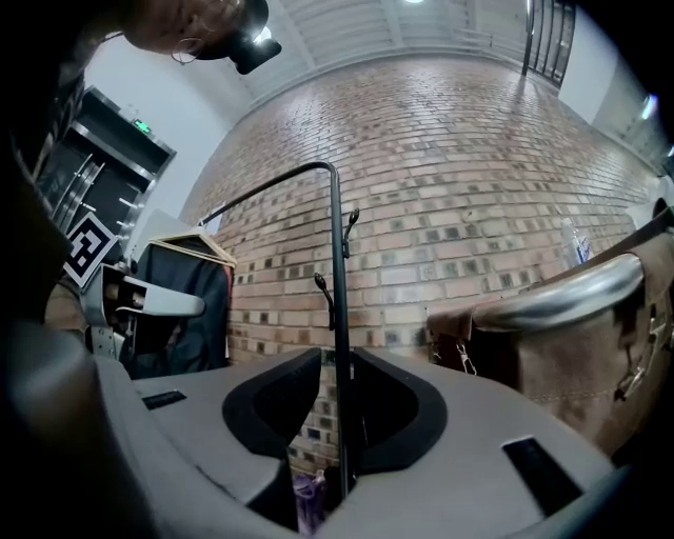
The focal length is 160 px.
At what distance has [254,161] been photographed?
1128 mm

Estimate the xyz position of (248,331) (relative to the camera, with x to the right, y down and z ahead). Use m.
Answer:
(-0.397, 0.275, 0.630)

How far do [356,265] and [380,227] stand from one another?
166 mm

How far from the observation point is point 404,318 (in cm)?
44.7

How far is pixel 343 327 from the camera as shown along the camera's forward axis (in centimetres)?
27.2

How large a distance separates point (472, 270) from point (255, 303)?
836 mm

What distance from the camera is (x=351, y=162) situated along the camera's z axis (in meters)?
0.72

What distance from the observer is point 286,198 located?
31.12 inches

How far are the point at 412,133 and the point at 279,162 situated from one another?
2.813ft

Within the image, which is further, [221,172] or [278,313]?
[221,172]

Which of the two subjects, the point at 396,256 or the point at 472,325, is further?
the point at 396,256

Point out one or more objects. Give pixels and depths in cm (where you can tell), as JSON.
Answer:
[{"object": "pole", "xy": [337, 275], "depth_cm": 30.3}, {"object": "brown leather bag", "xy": [569, 359]}, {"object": "purple bag", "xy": [308, 504]}]

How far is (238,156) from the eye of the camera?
4.471ft

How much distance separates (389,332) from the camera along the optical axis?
1.477 feet

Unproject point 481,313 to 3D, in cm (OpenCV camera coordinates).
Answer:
(12.2, 3.7, 10.6)

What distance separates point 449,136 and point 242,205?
4.235 feet

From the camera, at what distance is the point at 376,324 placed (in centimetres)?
46.9

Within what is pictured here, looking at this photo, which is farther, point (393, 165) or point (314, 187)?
point (314, 187)
